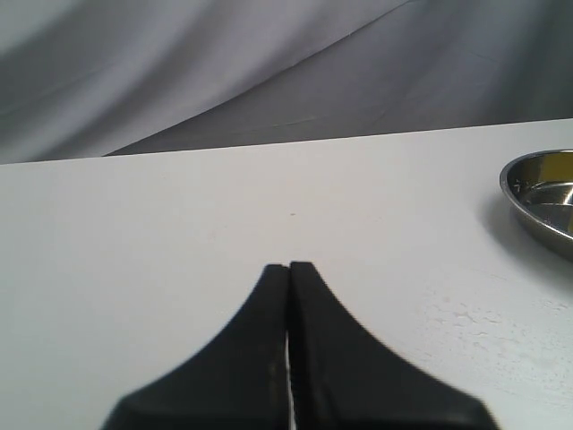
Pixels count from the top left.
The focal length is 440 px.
Kindly provide the distance between pixel (534, 365) and pixel (470, 193). Use feet. Format: JSON
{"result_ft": 0.9}
Let me know the depth of pixel (301, 80). Use feet. Format: JSON
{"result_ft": 4.0}
Say the depth of pixel (470, 193). Use feet. Format: JSON
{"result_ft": 1.8}
I'd like the distance from the camera to pixel (565, 42). Use feet. Format: JSON
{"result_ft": 4.2}
How much farther from the viewer is pixel (55, 246) than pixel (534, 365)? Use feet. Format: JSON
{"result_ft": 0.5}
